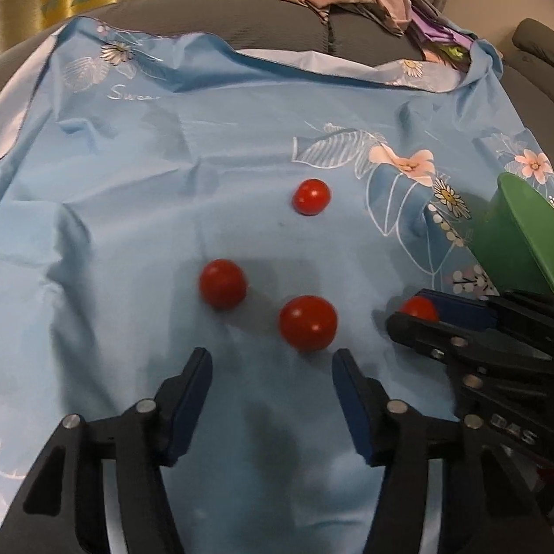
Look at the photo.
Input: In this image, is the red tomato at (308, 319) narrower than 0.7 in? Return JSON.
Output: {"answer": false}
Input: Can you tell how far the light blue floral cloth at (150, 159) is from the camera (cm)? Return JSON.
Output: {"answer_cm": 17.2}
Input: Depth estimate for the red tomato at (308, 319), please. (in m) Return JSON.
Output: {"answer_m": 0.135}
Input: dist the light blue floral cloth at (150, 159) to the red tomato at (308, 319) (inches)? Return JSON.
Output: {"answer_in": 6.5}
